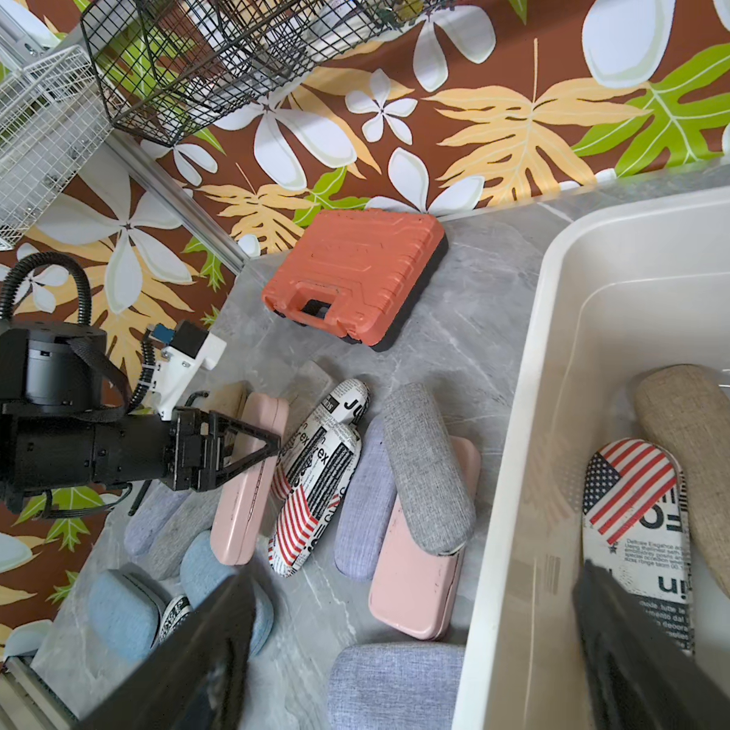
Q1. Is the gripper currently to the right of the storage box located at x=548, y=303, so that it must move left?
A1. no

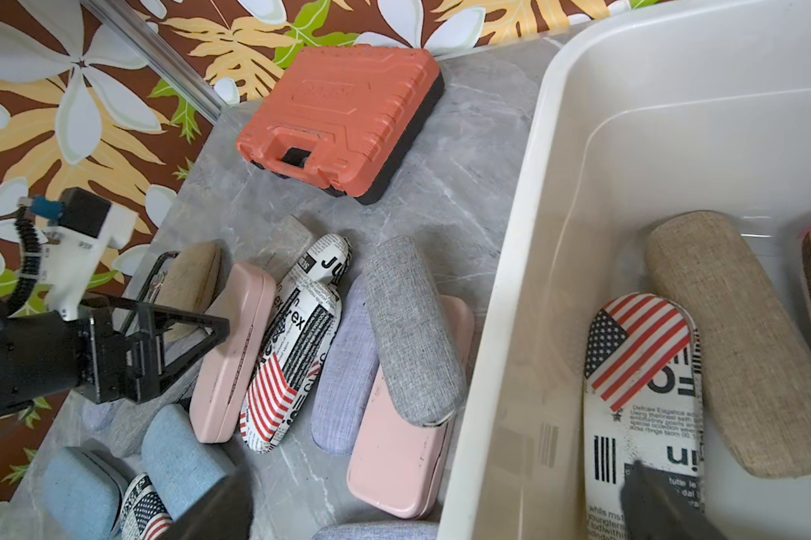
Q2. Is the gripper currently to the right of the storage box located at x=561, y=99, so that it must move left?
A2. no

